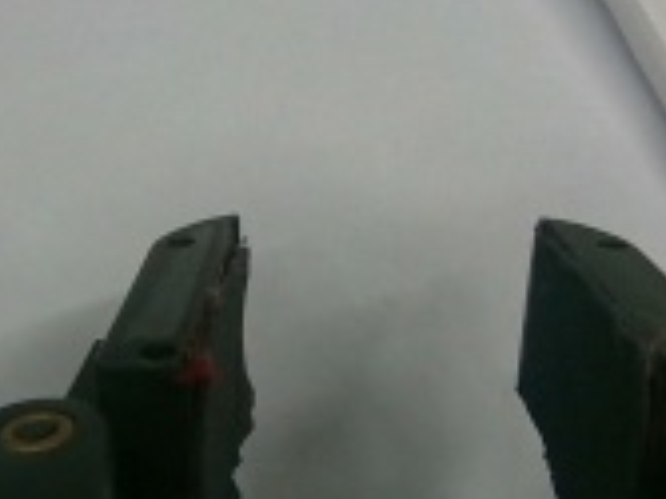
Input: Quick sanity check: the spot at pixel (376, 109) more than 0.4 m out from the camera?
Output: No.
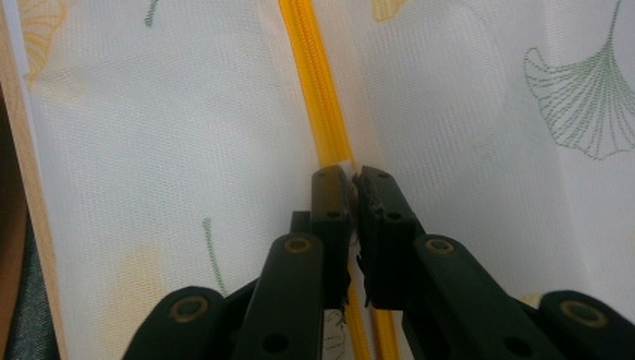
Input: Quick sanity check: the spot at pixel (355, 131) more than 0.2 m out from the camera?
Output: No.
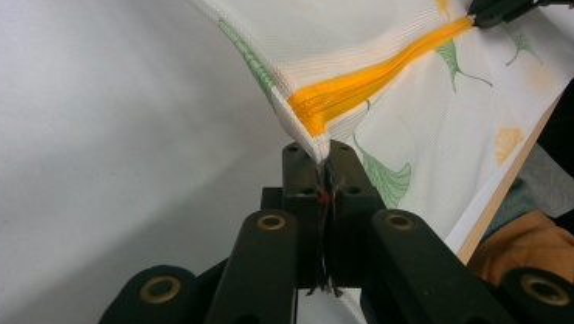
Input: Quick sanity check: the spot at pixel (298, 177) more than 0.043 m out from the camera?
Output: Yes.
